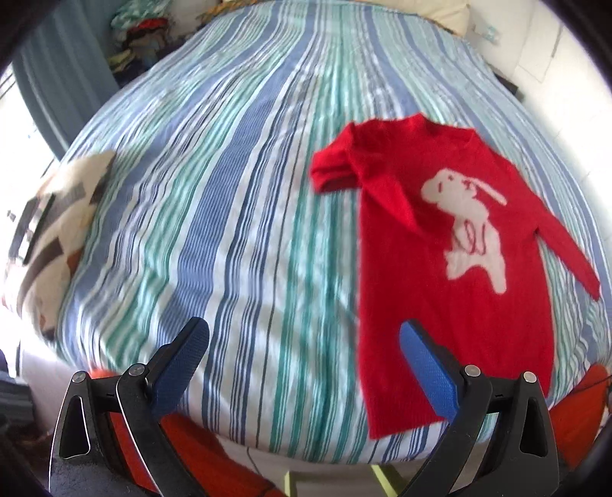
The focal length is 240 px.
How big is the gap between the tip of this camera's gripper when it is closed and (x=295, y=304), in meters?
0.11

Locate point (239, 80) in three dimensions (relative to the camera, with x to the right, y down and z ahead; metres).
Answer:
(-0.164, -0.448, 0.470)

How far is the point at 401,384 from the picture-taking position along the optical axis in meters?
0.20

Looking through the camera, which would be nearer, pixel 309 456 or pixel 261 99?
pixel 309 456

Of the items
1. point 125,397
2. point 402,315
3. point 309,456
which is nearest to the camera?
point 125,397

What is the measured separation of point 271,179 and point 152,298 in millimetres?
217

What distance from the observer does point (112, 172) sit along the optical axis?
340 millimetres

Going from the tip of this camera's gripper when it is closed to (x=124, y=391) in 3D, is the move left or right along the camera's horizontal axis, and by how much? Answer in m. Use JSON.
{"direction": "left", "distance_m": 0.056}

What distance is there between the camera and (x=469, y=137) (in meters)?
0.35

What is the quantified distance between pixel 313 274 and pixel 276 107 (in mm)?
341

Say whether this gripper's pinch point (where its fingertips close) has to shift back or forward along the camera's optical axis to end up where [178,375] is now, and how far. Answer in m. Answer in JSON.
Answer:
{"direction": "back", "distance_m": 0.058}

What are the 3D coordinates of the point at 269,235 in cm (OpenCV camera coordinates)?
(-3.9, -2.4, 27.5)

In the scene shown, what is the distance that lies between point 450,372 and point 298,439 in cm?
18.6

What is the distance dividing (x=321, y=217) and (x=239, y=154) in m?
0.17

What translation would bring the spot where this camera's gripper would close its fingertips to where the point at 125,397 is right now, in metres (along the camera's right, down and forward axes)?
(-0.054, 0.008, -0.083)

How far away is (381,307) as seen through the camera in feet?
0.77

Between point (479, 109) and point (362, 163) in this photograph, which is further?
point (479, 109)

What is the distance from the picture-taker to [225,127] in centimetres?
36.6

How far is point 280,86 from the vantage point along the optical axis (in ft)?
1.43

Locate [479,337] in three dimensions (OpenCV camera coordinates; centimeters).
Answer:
(21.4, 9.8, 21.7)

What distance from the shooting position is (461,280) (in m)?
0.25

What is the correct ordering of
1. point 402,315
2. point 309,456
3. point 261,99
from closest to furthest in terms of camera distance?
point 309,456 → point 402,315 → point 261,99

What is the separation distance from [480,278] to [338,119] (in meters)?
0.34

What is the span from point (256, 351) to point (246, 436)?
3.64 inches

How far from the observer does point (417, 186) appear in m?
0.31

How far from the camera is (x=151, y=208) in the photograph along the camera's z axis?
0.975ft

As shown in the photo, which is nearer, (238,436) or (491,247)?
(238,436)
